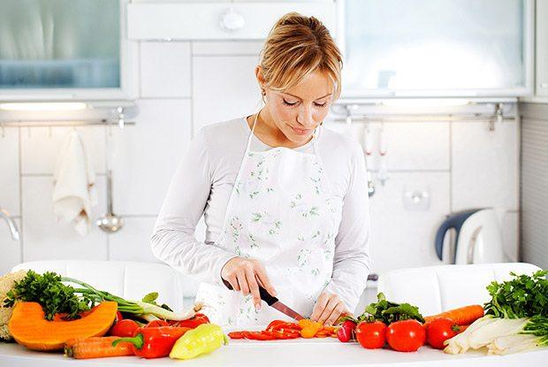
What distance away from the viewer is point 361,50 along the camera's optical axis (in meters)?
3.24

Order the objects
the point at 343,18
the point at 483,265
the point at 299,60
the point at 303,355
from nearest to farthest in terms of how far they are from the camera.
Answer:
the point at 303,355
the point at 299,60
the point at 483,265
the point at 343,18

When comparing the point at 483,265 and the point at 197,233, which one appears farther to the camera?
the point at 197,233

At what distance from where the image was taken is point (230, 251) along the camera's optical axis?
2256 millimetres

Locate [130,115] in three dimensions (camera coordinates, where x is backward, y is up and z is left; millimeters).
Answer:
(-3484, 250, 527)

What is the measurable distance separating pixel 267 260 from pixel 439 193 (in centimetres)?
148

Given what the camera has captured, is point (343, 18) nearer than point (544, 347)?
No

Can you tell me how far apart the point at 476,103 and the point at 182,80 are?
3.60 feet

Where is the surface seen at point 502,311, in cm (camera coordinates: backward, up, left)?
(-176, -24, -42)

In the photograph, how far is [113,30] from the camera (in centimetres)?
320

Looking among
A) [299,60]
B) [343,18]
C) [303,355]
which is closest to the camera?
[303,355]

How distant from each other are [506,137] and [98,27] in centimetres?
156

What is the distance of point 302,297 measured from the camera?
225 centimetres

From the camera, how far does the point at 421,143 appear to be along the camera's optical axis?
3570 mm

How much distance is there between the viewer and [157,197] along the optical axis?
11.5 ft

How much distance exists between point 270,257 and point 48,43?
138 centimetres

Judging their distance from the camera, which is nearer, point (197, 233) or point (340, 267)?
point (340, 267)

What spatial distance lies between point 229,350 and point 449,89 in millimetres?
1826

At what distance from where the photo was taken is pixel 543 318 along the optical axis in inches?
67.4

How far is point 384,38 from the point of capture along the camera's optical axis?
10.7 ft

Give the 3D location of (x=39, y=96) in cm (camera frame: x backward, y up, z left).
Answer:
(-320, 29, 79)

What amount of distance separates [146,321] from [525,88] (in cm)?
191

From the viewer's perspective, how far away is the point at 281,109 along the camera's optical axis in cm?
211
